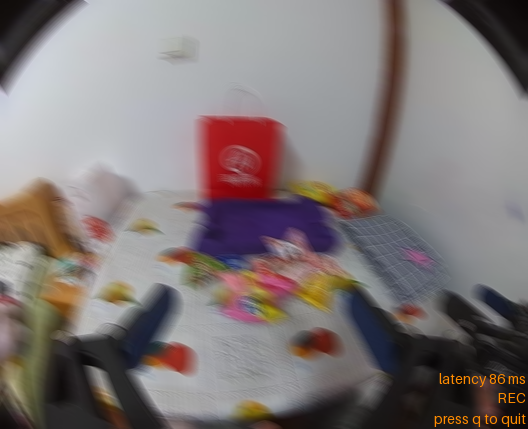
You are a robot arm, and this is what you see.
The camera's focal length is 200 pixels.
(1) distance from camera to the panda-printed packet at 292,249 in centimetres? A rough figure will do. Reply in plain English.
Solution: The depth of the panda-printed packet at 292,249 is 40 cm.
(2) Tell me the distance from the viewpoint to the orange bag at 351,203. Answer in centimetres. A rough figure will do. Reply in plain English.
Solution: Along the camera's viewing axis, the orange bag at 351,203 is 64 cm out.
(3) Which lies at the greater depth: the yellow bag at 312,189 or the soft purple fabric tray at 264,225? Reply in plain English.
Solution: Comparing the soft purple fabric tray at 264,225 and the yellow bag at 312,189, the more distant object is the yellow bag.
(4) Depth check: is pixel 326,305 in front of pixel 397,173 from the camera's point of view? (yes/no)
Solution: yes
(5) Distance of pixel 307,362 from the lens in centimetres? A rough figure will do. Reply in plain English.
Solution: The camera is separated from pixel 307,362 by 26 cm.
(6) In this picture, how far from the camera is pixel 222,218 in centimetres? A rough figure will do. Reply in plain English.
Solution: The range from the camera to pixel 222,218 is 57 cm.
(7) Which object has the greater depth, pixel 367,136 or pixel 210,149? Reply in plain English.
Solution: Of pixel 367,136 and pixel 210,149, the camera is farther from pixel 367,136.
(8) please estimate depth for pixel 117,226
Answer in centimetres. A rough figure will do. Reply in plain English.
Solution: The depth of pixel 117,226 is 50 cm.
